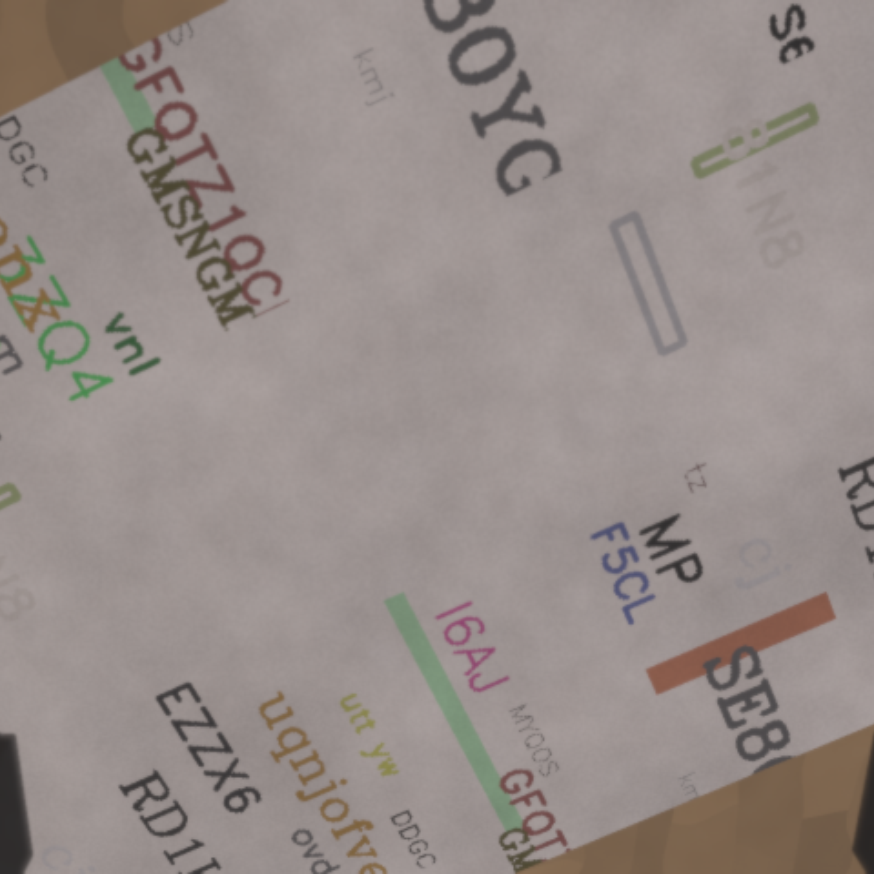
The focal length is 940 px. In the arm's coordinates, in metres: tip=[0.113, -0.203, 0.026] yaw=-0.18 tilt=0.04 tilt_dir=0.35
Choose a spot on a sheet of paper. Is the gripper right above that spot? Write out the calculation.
Sheet of paper: at (417, 423)
Spot straight below the gripper: (403, 463)
Offset right in the picture ≈ 0.003 m
Offset up in the picture ≈ 0.009 m
Picture right, in the arm's axes = (cos(yaw), sin(yaw)) = (cos(-0.18), sin(-0.18)) = (0.984, -0.179)
Picture up, in the arm's axes = (-sin(yaw), cos(yaw)) = (0.179, 0.984)
Move = offset right · picture right + offset up · picture up = 0.003 · (0.984, -0.179) + 0.009 · (0.179, 0.984) = (0.005, 0.008) m
New position = tip + move = (0.113, -0.203) + (0.005, 0.008) = (0.118, -0.195) m
Distance to move = √(0.005² + 0.008²) = 0.009 m
Lined up (within 0.02 m)? 0.009 < 0.02, so yes
